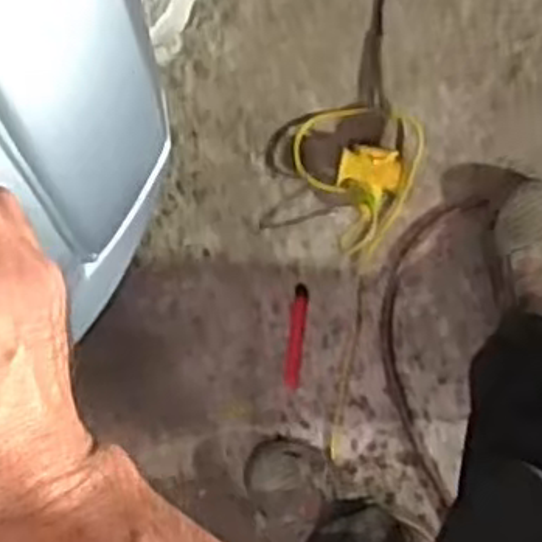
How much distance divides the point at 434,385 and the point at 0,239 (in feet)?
3.33

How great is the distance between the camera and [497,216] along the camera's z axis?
1235mm

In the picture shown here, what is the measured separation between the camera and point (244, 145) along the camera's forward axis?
130.0 centimetres

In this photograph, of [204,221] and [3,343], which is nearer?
[3,343]

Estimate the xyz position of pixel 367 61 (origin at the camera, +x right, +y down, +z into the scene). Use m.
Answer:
(0.120, -0.262, 1.275)

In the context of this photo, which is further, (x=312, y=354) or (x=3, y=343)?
(x=312, y=354)

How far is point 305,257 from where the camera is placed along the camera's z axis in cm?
130.2

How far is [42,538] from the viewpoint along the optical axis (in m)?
0.35

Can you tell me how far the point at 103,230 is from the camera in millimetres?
699

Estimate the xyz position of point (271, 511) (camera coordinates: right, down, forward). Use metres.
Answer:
(0.000, 0.313, 1.324)

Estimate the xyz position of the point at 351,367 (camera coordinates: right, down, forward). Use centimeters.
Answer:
(10.5, 12.5, 132.2)

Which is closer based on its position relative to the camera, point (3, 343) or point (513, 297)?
point (3, 343)

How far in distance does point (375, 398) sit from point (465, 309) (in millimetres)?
164

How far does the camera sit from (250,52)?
128.5 cm

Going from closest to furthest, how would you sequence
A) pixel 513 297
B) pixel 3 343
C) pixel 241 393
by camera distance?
1. pixel 3 343
2. pixel 513 297
3. pixel 241 393

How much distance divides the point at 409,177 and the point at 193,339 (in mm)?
352

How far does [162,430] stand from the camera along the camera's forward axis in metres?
1.34

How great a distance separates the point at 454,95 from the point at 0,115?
855 millimetres

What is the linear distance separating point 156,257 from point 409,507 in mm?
467

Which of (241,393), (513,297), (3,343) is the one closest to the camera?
(3,343)

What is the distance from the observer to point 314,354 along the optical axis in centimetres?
132.2

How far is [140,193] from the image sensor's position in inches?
29.19

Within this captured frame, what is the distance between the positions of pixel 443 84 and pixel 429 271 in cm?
23.3
